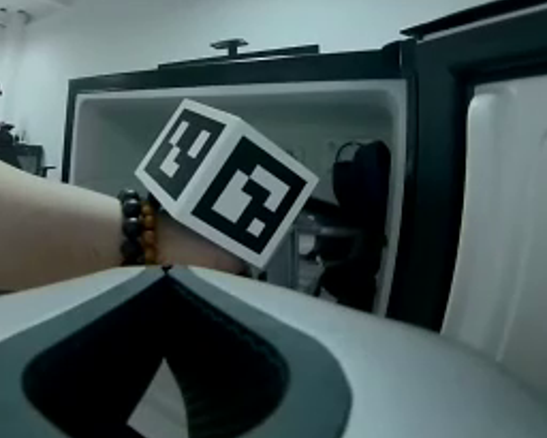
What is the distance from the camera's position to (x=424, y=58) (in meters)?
0.157

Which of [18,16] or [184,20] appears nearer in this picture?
[184,20]

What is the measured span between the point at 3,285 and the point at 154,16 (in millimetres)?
3159

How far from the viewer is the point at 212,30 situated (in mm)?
2329

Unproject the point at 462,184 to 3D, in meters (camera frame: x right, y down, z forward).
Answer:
(0.092, -0.012, 0.158)

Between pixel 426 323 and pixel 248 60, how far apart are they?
0.220m

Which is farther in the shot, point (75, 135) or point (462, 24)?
point (75, 135)

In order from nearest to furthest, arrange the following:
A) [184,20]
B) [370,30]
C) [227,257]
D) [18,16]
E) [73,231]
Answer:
[73,231] → [227,257] → [370,30] → [184,20] → [18,16]

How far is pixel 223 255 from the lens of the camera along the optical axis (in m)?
0.207

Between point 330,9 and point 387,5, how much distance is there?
39.7 cm

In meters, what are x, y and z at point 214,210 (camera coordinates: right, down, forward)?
(-0.031, -0.004, 0.177)

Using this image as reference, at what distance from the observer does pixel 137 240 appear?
19.1cm

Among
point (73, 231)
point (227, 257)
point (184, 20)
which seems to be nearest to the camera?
point (73, 231)

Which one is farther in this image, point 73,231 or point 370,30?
point 370,30

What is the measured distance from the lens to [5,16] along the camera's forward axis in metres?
2.654

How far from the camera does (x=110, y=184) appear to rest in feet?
1.377

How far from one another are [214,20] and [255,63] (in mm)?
2578

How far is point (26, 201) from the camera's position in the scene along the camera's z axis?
151mm

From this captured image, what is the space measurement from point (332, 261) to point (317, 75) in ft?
0.457

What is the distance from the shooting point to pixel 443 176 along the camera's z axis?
0.537 feet

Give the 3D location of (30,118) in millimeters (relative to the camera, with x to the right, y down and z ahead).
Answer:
(-3118, -1148, 3271)

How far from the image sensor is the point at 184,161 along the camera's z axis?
17.8 centimetres

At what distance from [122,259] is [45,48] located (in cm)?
461.4
